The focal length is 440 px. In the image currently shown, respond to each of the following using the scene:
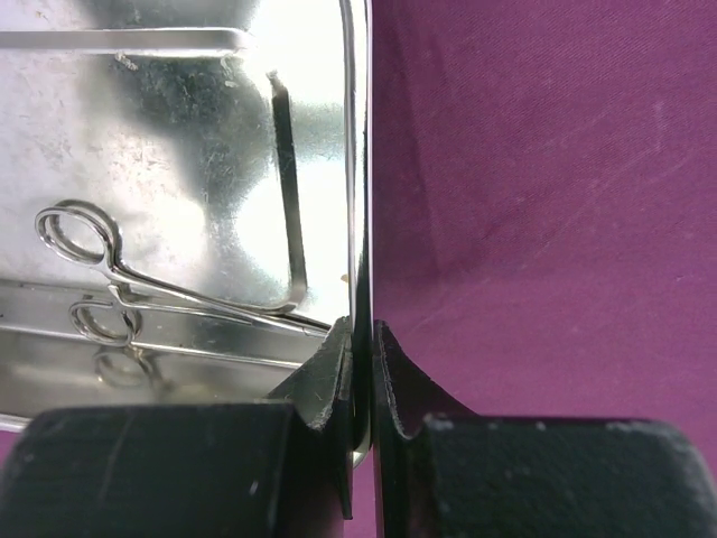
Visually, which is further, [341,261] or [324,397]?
[341,261]

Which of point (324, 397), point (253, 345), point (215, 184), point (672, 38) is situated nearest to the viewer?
point (324, 397)

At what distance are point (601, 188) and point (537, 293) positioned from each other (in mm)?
43

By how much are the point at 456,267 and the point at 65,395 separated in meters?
0.174

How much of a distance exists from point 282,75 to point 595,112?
9.3cm

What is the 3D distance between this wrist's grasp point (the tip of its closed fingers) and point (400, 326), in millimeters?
35

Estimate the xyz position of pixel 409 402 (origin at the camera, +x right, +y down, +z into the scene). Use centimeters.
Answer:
(0.7, 2.2, 7.8)

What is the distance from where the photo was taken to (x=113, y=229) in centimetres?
16.1

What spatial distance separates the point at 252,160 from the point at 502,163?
80mm

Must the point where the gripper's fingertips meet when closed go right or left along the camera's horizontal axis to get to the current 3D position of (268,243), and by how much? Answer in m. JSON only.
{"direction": "left", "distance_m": 0.033}

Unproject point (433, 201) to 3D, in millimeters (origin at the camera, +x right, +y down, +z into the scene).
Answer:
(22, -25, 150)

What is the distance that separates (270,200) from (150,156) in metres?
0.043

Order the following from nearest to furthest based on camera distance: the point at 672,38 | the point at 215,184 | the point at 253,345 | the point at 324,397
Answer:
the point at 324,397 → the point at 672,38 → the point at 215,184 → the point at 253,345

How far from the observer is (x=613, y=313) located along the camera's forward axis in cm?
16.6

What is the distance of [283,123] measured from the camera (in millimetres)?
135

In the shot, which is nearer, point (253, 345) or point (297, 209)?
point (297, 209)

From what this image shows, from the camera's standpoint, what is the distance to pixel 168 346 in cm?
18.0

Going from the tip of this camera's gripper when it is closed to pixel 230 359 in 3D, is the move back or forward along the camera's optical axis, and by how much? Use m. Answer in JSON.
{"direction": "forward", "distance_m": 0.031}

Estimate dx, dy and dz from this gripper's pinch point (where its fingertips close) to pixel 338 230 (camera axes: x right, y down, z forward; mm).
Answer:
(-8, -33, 0)

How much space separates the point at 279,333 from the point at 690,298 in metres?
0.153

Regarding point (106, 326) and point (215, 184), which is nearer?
point (215, 184)

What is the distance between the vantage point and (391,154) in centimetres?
14.3

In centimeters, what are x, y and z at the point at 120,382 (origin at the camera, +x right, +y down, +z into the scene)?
(-10.7, 4.6, 19.0)

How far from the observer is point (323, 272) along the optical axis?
156 mm

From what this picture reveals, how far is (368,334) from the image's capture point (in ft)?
0.413

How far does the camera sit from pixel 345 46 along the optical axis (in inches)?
4.74

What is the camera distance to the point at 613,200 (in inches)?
5.61
